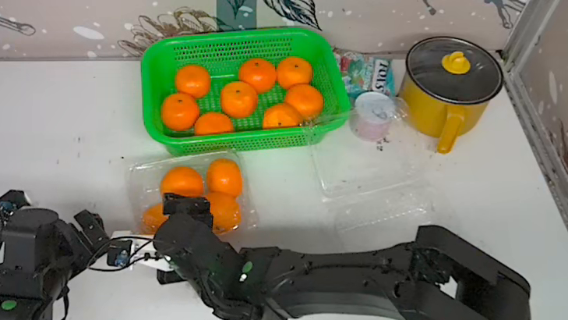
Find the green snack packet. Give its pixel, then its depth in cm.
(365, 72), 116.0 cm
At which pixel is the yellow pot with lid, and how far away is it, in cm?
(449, 82), 102.4 cm
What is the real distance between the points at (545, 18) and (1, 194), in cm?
108.0
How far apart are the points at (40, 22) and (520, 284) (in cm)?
100.6
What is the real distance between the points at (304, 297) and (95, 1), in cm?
78.0
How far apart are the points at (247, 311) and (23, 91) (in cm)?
77.5
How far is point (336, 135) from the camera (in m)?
1.07
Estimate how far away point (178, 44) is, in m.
1.14
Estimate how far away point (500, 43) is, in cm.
123.9
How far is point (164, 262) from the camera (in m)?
0.67
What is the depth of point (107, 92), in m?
1.22
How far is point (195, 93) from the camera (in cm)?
111.1
